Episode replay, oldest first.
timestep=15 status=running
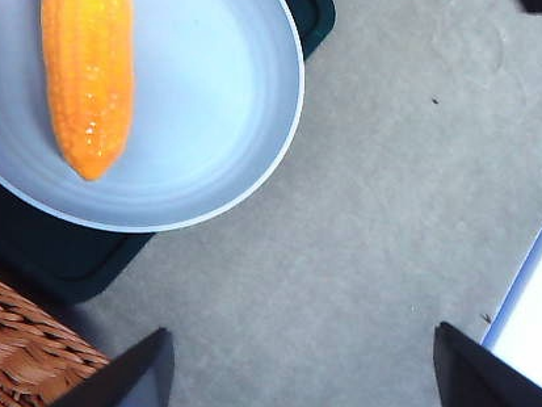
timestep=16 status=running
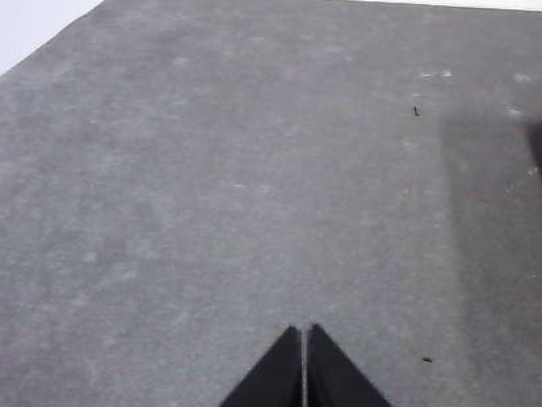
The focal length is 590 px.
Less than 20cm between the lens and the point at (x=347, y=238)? No.
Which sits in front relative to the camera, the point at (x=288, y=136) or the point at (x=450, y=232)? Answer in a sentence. Of the two, the point at (x=288, y=136) and the point at (x=450, y=232), the one nearest the camera is the point at (x=450, y=232).
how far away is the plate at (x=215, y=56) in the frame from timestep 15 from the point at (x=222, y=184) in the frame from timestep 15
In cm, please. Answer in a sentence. As the crow flies, the point at (x=222, y=184) in the frame from timestep 15 to the plate at (x=215, y=56) in the frame from timestep 15 is 8.6cm.
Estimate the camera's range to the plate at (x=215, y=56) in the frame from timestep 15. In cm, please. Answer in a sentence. The plate at (x=215, y=56) in the frame from timestep 15 appears at a camera distance of 38.5cm.
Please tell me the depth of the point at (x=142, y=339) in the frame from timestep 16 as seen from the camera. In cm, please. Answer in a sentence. In camera coordinates, the point at (x=142, y=339) in the frame from timestep 16 has a depth of 28.1cm.
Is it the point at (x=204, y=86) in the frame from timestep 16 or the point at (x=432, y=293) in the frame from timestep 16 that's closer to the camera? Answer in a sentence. Of the two, the point at (x=204, y=86) in the frame from timestep 16 and the point at (x=432, y=293) in the frame from timestep 16, the one nearest the camera is the point at (x=432, y=293) in the frame from timestep 16.
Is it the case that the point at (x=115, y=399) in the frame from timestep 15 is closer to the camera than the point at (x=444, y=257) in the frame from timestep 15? Yes.
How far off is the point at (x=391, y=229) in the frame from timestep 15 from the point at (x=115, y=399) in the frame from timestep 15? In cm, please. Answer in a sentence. Taking depth into account, the point at (x=115, y=399) in the frame from timestep 15 and the point at (x=391, y=229) in the frame from timestep 15 are 33.3cm apart.
